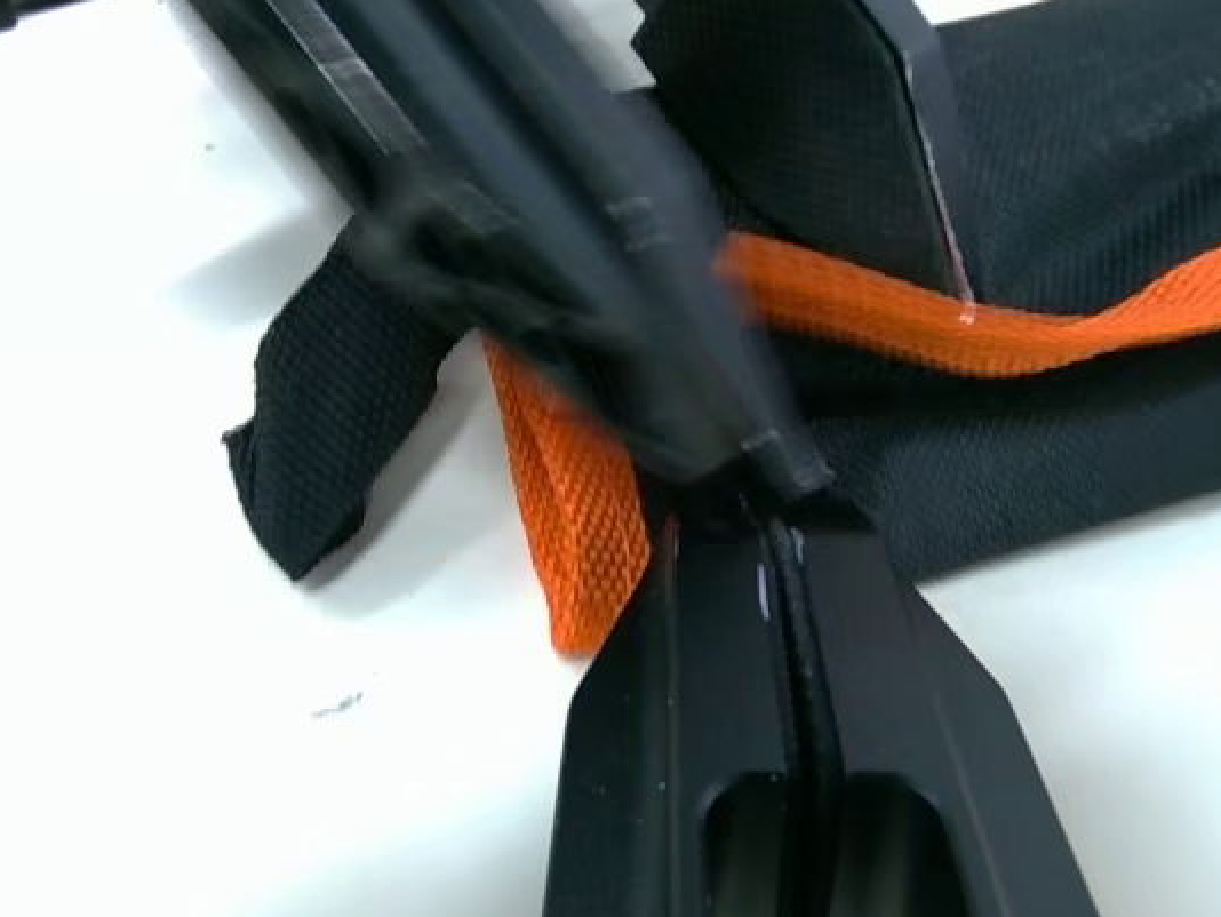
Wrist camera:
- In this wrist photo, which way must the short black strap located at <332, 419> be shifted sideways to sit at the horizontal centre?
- Right
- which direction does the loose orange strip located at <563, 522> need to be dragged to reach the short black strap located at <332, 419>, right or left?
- Left
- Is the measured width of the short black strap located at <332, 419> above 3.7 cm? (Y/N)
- N
